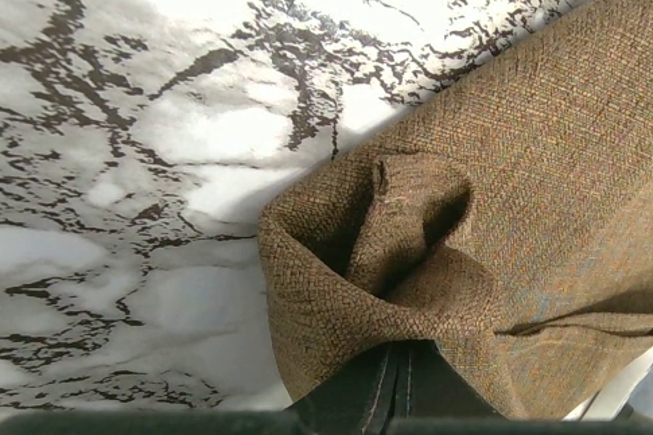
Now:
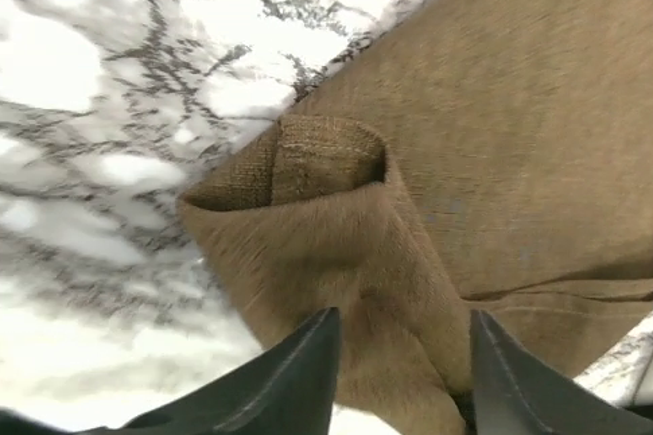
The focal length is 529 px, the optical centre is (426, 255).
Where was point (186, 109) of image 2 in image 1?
[111, 148]
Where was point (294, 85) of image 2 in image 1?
[293, 112]
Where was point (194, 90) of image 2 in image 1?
[128, 118]
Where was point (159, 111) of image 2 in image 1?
[60, 151]
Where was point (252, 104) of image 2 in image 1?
[225, 140]
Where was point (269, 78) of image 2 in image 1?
[258, 101]
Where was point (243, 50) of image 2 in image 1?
[219, 54]
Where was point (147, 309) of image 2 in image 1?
out of view
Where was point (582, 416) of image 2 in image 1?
on the gripper
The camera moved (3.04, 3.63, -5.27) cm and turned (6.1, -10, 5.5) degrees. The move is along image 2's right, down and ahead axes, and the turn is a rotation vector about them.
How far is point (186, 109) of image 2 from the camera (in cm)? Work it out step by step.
Same point in image 1: (111, 148)
Lens distortion: small
With the camera's turn undone = (111, 148) rotated by (-6.1, 10, -5.5) degrees = (223, 235)
Disparity in y = 235 − 109 = 126 px
Pixels from centre = 235 − 255 = -20 px
Depth = (focal length × move down − pixels from centre × move ahead) ÷ disparity = (529 × 3.63 − (-20) × (-5.27)) ÷ 126 = (1920.27 − 105.4) ÷ 126 = 1814.87 ÷ 126 = 14.4 cm
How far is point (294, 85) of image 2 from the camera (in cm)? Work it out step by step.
Same point in image 1: (293, 112)
Lens distortion: small
With the camera's turn undone = (293, 112) rotated by (-6.1, 10, -5.5) degrees = (380, 183)
Disparity in y = 183 − 85 = 98 px
Pixels from centre = 183 − 255 = -72 px
Depth = (focal length × move down − pixels from centre × move ahead) ÷ disparity = (529 × 3.63 − (-72) × (-5.27)) ÷ 98 = (1920.27 − 379.44) ÷ 98 = 1540.83 ÷ 98 = 15.7 cm
